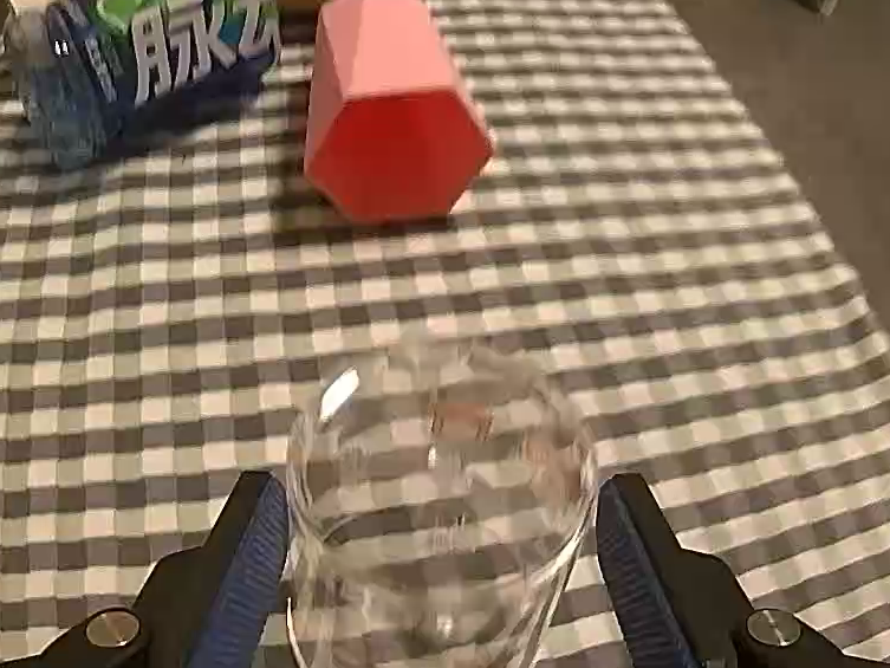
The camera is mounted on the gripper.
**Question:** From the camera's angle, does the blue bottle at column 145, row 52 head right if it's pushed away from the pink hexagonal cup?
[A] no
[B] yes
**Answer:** A

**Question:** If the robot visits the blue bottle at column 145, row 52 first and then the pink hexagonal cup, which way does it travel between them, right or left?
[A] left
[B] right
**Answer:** B

